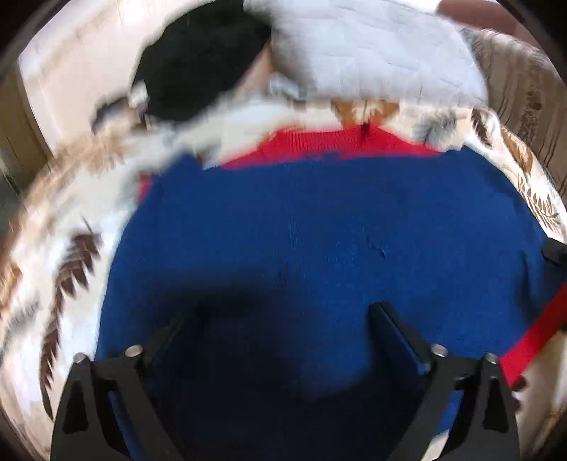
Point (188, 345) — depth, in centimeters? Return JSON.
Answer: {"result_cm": 8.9}
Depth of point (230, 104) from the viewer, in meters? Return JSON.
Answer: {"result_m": 0.367}
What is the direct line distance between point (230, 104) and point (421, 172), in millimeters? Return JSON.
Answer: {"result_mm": 379}
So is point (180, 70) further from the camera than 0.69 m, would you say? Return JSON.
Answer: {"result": false}
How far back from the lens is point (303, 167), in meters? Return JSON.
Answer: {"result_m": 0.183}
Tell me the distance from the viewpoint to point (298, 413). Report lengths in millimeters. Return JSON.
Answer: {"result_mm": 75}
